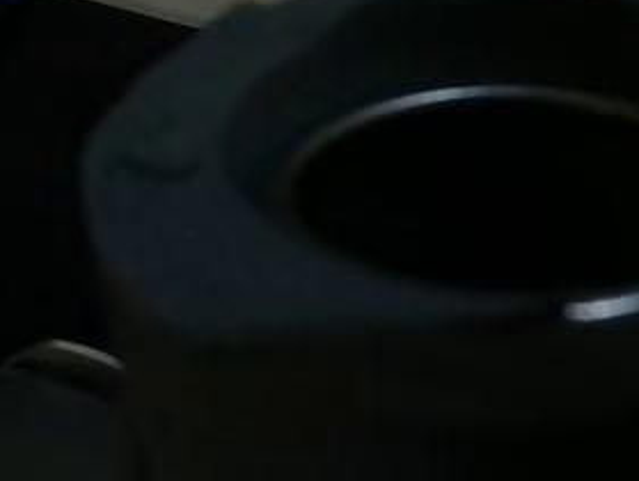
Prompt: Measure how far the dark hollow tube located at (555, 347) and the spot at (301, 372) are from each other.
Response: 19 millimeters

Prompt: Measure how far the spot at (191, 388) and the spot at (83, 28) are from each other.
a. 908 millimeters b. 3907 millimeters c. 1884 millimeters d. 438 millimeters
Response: d.

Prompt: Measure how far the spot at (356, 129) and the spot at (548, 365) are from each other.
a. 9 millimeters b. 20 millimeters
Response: b.

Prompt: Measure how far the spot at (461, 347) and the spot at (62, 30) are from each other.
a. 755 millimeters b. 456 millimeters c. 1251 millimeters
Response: b.

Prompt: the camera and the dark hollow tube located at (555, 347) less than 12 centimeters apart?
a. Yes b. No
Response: a.

